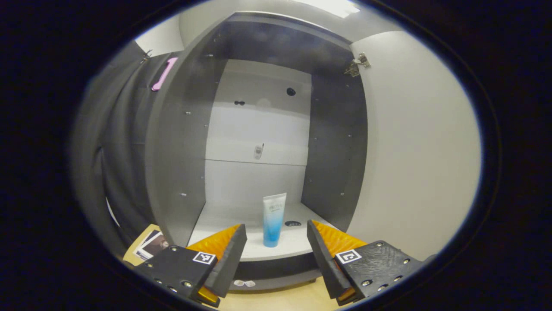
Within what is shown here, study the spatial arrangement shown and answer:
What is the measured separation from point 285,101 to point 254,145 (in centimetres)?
17.8

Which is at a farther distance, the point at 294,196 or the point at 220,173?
the point at 294,196

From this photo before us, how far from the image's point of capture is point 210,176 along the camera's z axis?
0.321 meters

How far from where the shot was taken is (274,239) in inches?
7.64

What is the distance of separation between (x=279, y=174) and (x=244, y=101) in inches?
9.99

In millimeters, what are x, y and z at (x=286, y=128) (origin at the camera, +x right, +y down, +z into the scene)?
(34, -94, 392)

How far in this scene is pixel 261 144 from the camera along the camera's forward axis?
363mm

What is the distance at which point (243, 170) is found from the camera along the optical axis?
349 millimetres

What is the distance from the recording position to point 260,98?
0.359 m

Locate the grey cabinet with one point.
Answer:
(181, 142)

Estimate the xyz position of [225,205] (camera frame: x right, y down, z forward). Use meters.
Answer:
(-0.134, 0.148, 0.335)

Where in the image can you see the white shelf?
(224, 224)

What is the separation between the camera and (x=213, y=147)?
1.054 feet

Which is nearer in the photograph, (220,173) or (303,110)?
(220,173)

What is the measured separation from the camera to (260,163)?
0.365 meters

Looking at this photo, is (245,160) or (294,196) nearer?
(245,160)

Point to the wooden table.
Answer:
(280, 300)

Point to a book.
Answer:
(148, 244)

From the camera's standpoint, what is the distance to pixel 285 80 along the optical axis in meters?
0.381

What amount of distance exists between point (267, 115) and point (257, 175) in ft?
0.619
